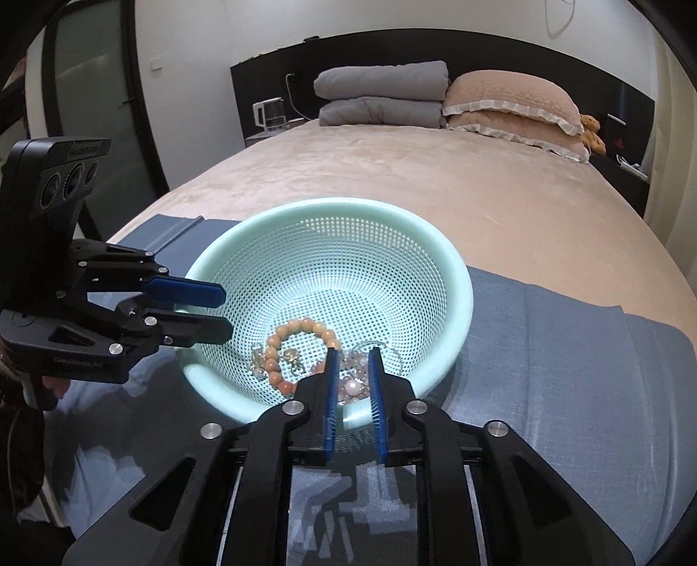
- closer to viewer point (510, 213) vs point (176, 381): point (176, 381)
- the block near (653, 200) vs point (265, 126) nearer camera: Block not found
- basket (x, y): (453, 270)
